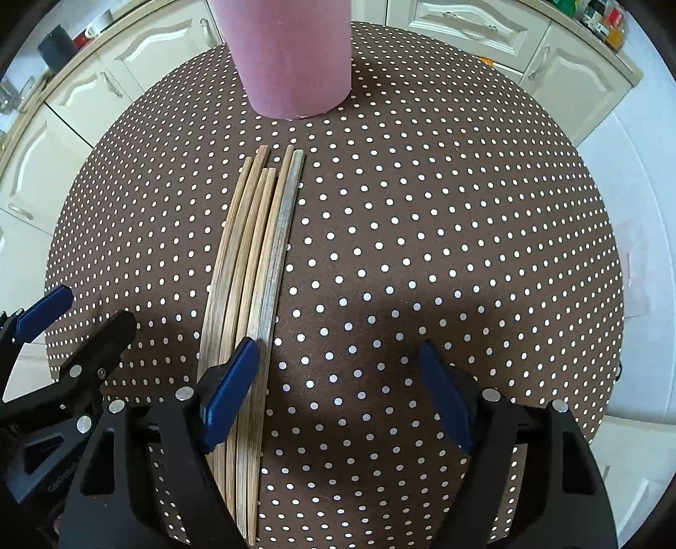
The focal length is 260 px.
Find the depth of point (x=321, y=438). (in centimetres)
10.7 cm
How far away from the viewer does the pink holder sit? (in centimetres)
9.5 cm
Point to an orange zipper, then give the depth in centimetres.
Not visible
Any chopsticks in view?
Yes
